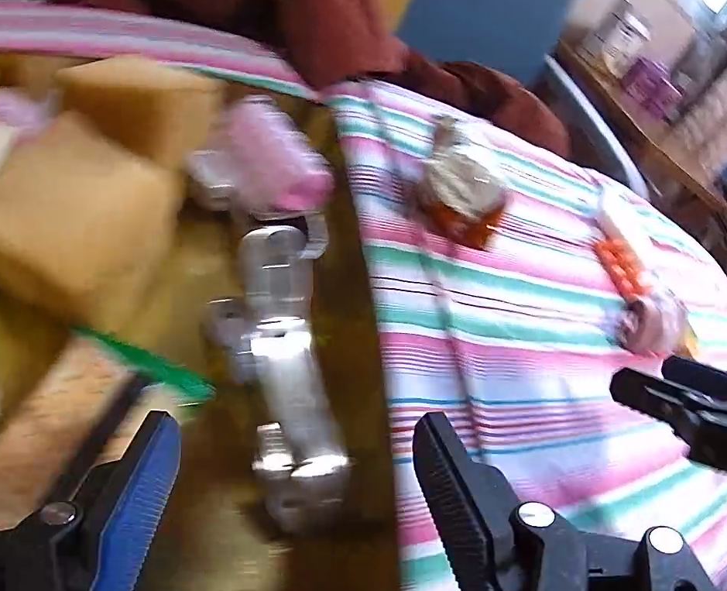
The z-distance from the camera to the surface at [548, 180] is 48.8 centimetres.
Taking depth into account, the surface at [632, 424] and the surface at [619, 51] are 121.3 centimetres apart.
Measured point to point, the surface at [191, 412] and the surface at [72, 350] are 5.5 centimetres apart.
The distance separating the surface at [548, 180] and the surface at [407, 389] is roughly 35.9 centimetres.
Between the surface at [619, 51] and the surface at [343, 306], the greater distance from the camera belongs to the surface at [619, 51].
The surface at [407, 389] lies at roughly 23.1 centimetres from the camera.
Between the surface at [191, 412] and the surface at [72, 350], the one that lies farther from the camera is the surface at [191, 412].
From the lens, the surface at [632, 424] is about 31.5 centimetres away.
